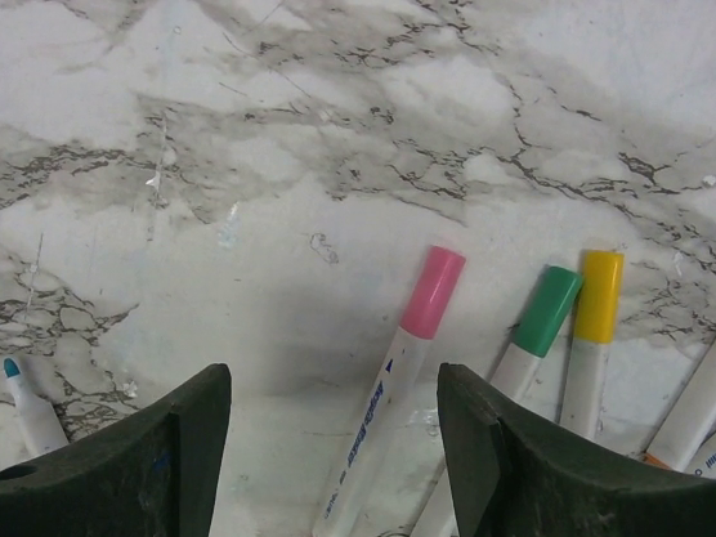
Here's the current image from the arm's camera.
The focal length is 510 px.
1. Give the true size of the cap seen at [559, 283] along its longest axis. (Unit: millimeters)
30 millimeters
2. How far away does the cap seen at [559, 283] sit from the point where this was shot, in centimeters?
17.1 centimeters
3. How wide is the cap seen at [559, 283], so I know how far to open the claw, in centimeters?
1.3 centimeters
